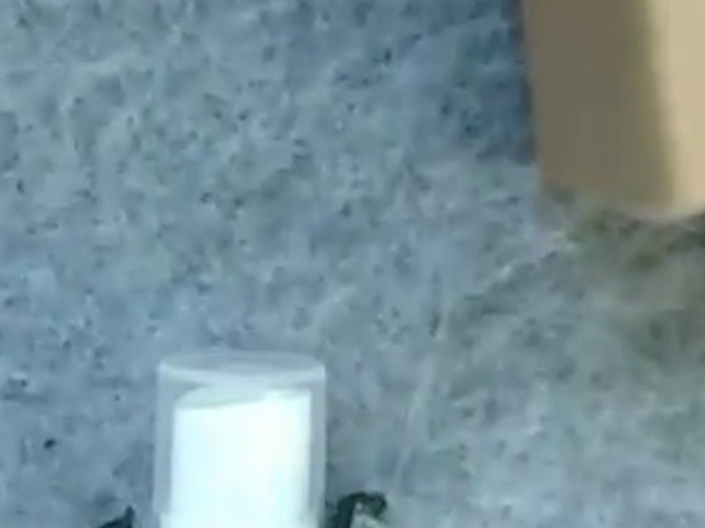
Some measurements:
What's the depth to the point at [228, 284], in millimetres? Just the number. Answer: 118
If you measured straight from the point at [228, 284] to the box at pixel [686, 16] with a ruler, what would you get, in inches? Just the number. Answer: 2.3
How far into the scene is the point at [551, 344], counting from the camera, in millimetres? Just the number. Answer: 120
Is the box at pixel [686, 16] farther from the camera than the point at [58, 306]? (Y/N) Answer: N
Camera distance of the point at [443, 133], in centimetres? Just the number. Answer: 11.6
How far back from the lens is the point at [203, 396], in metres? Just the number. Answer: 0.107
